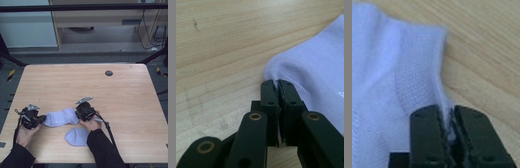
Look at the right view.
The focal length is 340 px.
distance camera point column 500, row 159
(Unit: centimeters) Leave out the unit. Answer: 7.5
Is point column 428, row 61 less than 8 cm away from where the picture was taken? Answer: no
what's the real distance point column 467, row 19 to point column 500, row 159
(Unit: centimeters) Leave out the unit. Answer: 8.6
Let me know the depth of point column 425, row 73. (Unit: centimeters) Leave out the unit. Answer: 10.9
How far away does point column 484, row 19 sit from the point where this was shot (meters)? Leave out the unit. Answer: 0.149
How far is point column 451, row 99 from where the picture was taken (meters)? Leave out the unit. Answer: 0.122
